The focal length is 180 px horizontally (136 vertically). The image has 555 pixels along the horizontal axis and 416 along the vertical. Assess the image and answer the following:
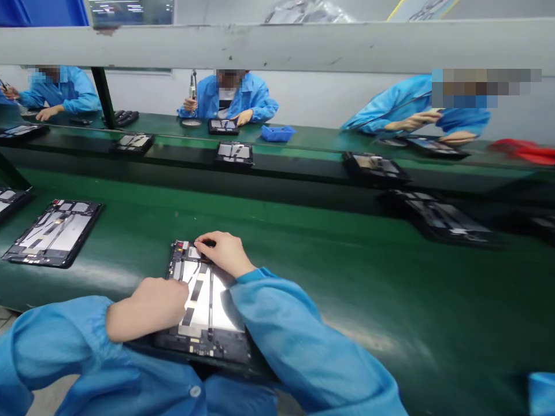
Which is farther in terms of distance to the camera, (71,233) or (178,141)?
(178,141)

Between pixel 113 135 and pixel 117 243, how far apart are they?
0.876 m

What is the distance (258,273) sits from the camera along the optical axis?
0.364m

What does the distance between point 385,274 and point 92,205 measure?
751 millimetres

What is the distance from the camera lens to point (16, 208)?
0.765ft

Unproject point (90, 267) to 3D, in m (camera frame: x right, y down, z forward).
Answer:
(-0.371, 0.185, 0.276)

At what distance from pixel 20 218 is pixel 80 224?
179 mm

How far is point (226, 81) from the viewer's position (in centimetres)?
95.7

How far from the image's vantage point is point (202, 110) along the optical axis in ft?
3.684

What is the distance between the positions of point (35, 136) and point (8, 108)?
0.788 meters

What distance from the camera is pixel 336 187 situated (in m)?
0.852

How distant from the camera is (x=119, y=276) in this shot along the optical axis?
29.6 cm

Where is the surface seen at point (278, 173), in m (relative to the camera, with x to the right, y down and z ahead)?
(0.005, -0.178, 0.841)

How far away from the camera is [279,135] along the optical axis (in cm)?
103.9

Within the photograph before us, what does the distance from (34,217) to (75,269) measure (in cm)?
24.6

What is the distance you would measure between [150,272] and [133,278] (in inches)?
1.54

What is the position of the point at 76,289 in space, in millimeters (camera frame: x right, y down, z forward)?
(-360, 227, 235)

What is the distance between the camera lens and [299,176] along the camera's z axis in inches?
33.58

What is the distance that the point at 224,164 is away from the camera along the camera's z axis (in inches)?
29.81
